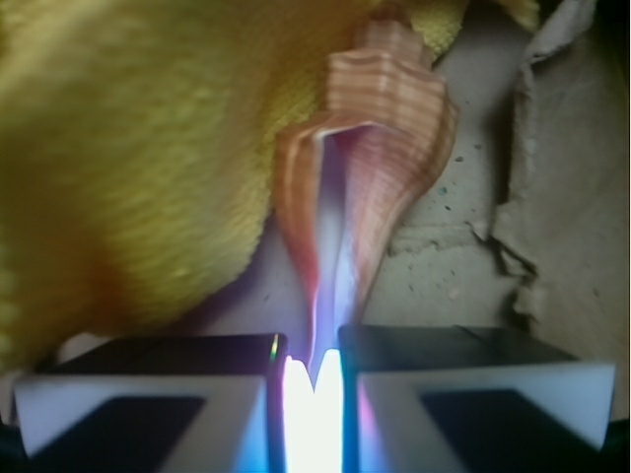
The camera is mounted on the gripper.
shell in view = Yes.
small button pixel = Not found.
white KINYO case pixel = Not in frame.
